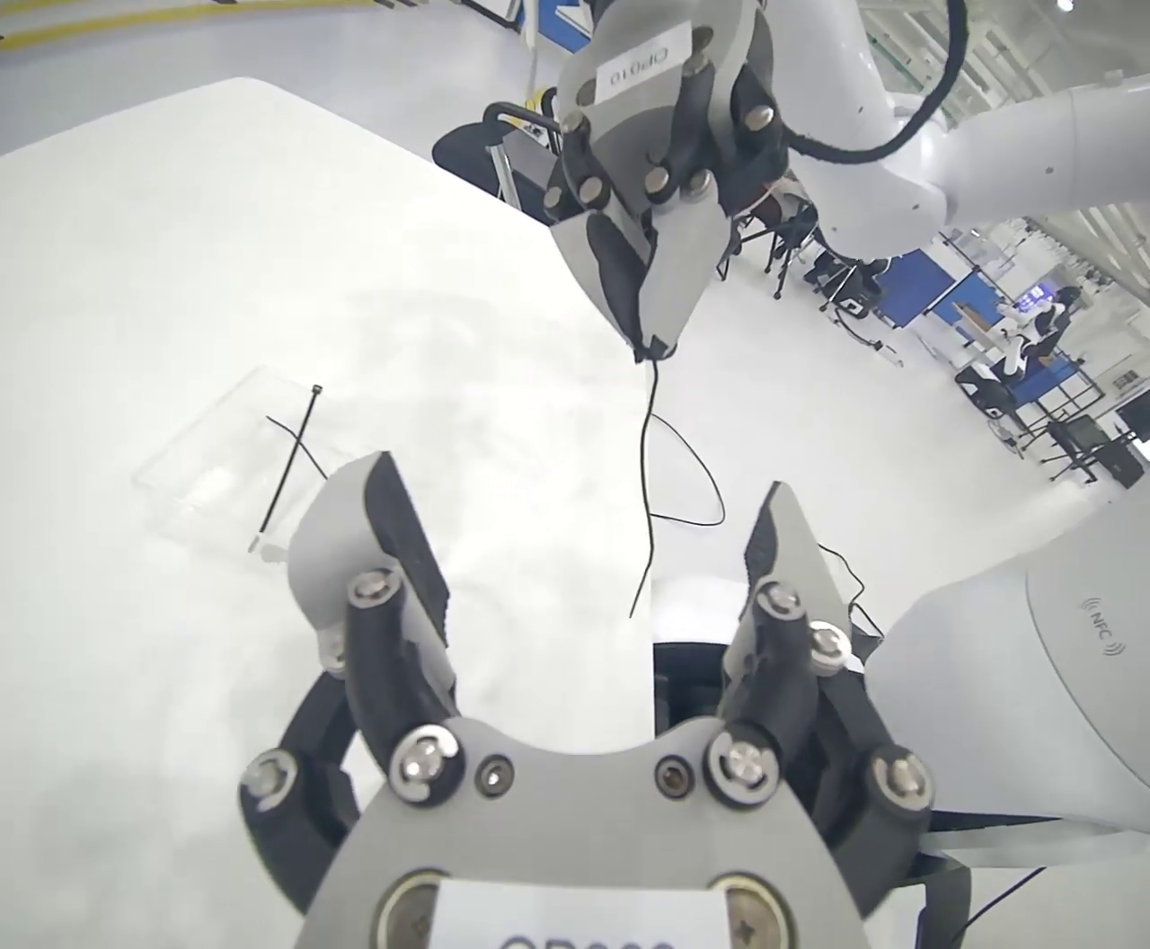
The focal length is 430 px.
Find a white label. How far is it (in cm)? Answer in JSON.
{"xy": [643, 68], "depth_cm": 12.6}
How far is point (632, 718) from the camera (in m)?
0.26
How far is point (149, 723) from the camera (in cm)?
16.2
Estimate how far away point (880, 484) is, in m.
2.12
